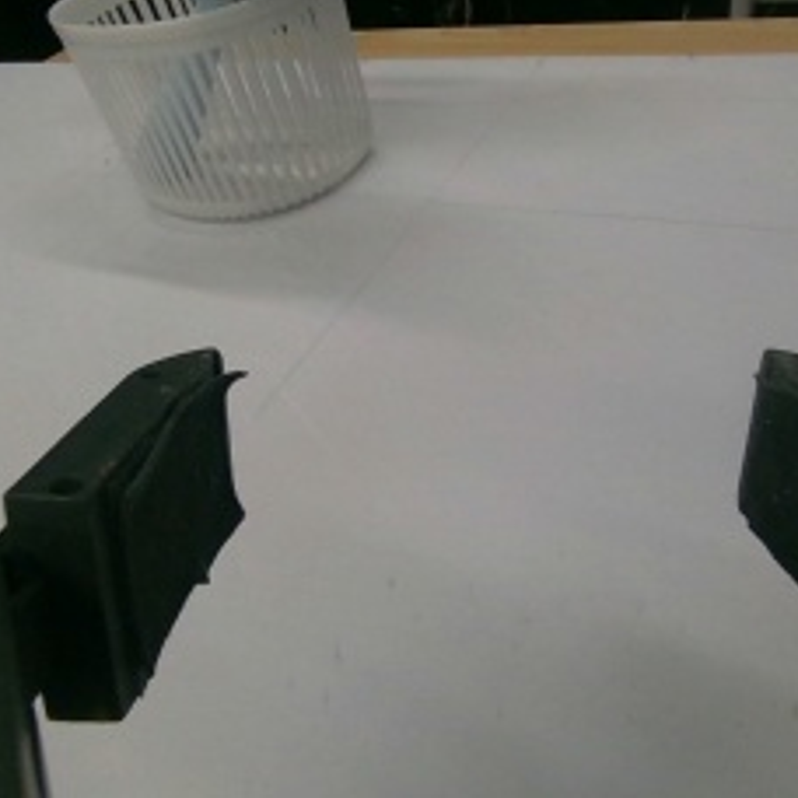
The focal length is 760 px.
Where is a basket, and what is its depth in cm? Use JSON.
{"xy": [218, 92], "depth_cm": 31.0}
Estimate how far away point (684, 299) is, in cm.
25.8
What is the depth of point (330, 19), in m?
0.32
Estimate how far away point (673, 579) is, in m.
0.18
